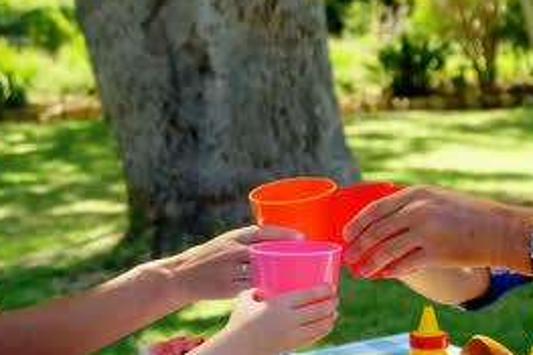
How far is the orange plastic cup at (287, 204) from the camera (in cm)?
213.9
